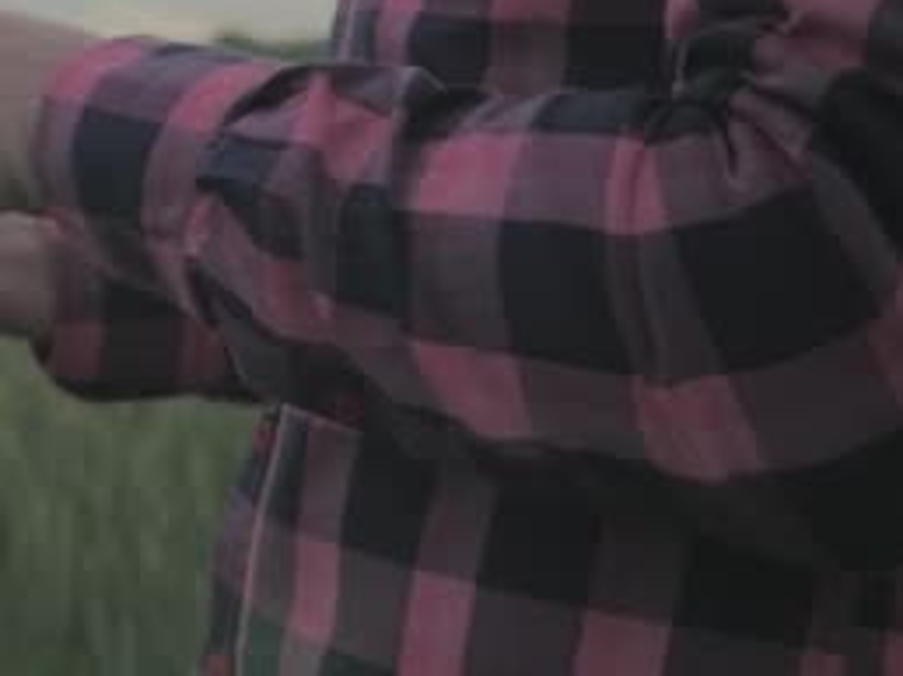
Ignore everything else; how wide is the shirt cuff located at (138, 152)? It measures about 0.06 metres.
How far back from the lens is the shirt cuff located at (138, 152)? 1.34 metres from the camera.
